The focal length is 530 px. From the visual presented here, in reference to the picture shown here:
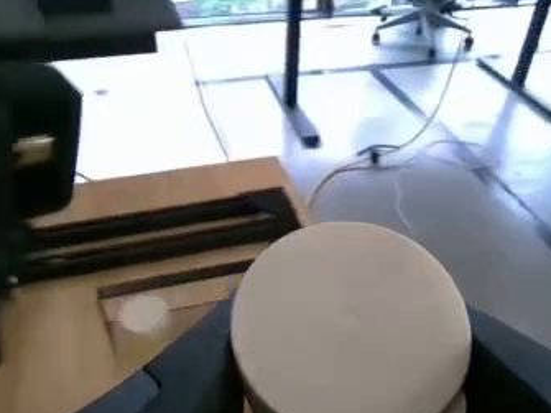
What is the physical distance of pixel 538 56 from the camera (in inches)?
133.64

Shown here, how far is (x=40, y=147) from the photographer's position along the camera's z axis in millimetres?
196

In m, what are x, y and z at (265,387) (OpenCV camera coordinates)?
(-0.001, 0.027, 0.077)

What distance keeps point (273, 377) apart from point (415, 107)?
290.0 cm

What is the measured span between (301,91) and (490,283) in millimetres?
1555

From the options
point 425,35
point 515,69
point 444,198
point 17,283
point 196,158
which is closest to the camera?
point 17,283

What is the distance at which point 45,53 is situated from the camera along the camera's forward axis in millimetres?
832

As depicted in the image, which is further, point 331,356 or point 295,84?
point 295,84

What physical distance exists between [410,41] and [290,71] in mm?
1255

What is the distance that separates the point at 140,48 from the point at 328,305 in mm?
891

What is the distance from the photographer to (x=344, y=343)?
0.264 ft

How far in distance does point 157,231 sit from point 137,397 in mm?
602

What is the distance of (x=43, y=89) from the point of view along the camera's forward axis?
194 mm

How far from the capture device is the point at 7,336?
1.741 ft

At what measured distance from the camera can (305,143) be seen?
2485 mm

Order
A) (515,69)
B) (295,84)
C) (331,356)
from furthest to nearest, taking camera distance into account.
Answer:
(515,69)
(295,84)
(331,356)

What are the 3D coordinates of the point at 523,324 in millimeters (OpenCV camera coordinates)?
(792, 377, 1649)

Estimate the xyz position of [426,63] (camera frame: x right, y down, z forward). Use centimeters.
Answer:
(93.5, -88.0, 328.3)

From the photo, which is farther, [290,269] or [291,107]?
[291,107]

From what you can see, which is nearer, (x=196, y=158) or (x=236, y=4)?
(x=196, y=158)

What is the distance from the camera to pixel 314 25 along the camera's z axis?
3706 mm

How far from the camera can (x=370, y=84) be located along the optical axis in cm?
302.5

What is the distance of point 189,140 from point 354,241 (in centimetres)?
245.5
